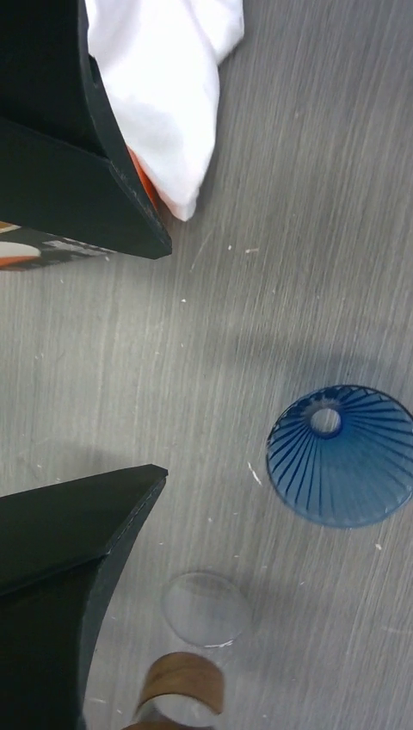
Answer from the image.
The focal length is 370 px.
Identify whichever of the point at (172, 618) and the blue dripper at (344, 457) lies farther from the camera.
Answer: the point at (172, 618)
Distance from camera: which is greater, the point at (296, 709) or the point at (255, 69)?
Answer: Probably the point at (296, 709).
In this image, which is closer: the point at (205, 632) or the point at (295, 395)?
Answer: It looks like the point at (295, 395) is nearer.
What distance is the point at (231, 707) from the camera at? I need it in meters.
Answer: It's about 0.366 meters away.
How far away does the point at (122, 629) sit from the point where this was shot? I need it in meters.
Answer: The depth is 0.369 meters.
